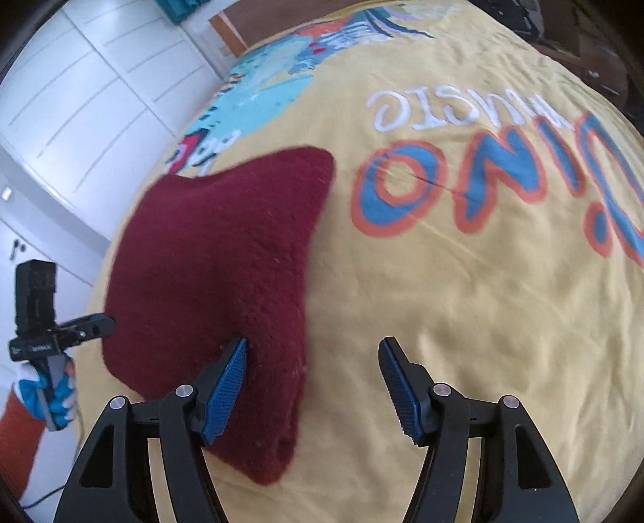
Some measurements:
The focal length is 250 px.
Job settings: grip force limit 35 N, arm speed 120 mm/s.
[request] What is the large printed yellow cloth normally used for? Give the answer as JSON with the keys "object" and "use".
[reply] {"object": "printed yellow cloth", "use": "covering a bed"}
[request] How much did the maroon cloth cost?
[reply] Can't tell from the photo.
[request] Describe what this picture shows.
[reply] A black two-fingered gripper with blue pads is held over a yellow bed cover with colourful lettering and a cartoon print, where a folded maroon cloth lies, while a gloved hand holds another black device at the left.
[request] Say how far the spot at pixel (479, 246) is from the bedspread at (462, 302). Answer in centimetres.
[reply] ~4.2 centimetres
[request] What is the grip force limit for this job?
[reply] The grip force limit is 35 N.
